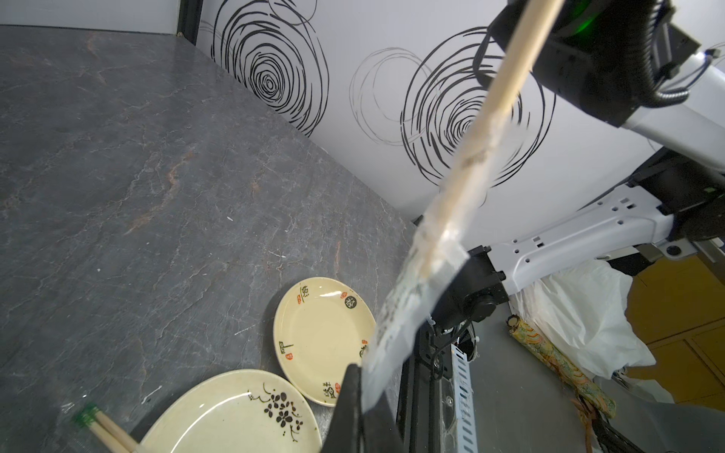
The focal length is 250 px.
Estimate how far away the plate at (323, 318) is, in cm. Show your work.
Real size ~ 14.3 cm
Opposite edges: (290, 381), (348, 286)
Size in the image = sqrt((348 - 290)**2 + (381 - 286)**2) = 111 px
Distance from the camera = focal length * real size / size in the image = 250 * 14.3 / 111 = 32.2 cm
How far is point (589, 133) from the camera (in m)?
0.531
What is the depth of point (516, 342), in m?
0.591
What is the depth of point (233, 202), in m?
0.378
